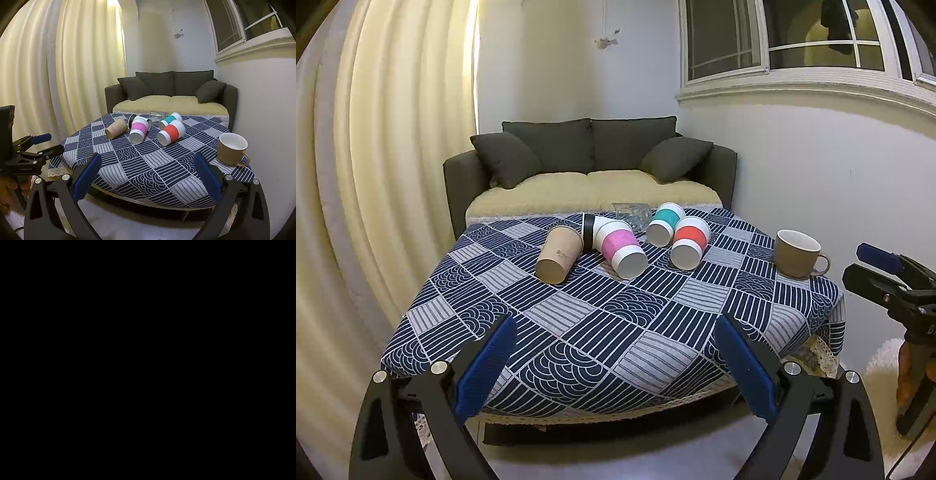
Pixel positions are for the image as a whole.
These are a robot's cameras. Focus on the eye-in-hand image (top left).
The true width of the brown paper cup at x=116, y=128 is 60 mm.
Of the two, the red-banded cup at x=170, y=132 and the brown paper cup at x=116, y=128, the one nearest the camera is the red-banded cup.
From one end to the other, the brown paper cup at x=116, y=128 is roughly 102 mm.
